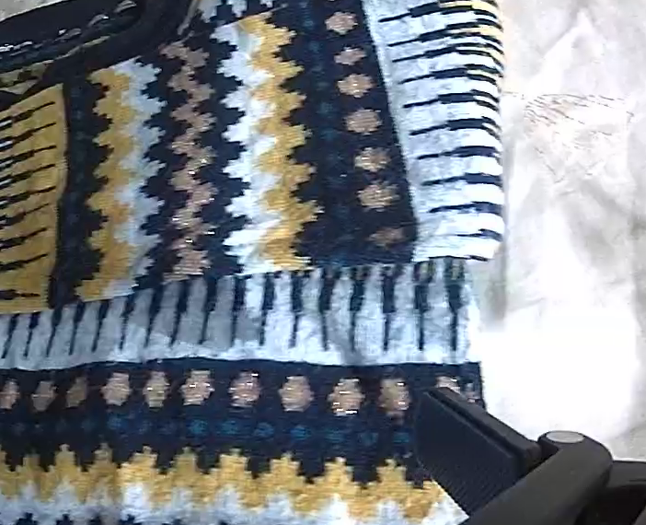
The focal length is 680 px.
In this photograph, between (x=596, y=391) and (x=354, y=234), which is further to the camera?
(x=354, y=234)

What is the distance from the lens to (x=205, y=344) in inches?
9.17

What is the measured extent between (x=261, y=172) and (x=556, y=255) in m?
0.111

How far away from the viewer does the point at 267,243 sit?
0.788 ft

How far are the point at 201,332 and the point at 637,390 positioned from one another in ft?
0.486

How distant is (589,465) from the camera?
3.44 inches

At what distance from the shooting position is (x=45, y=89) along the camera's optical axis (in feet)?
0.982

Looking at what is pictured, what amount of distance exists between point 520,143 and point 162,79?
153mm

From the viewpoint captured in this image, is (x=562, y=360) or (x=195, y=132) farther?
(x=195, y=132)

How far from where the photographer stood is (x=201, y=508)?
204 millimetres

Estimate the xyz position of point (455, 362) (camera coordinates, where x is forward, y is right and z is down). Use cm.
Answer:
(21.1, 4.2, 3.1)

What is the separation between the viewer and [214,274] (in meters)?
0.241

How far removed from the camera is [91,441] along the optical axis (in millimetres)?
226

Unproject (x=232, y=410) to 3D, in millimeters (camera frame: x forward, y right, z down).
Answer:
(219, -29, 48)

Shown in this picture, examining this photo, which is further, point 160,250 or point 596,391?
point 160,250

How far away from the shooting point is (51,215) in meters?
0.271
